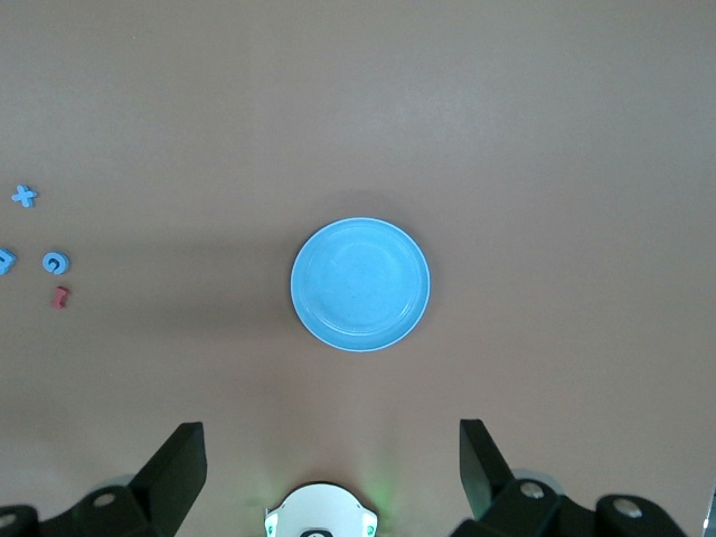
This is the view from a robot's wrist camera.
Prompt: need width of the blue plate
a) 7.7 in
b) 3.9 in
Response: a) 7.7 in

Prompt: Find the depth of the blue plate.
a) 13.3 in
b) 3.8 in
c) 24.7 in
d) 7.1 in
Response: c) 24.7 in

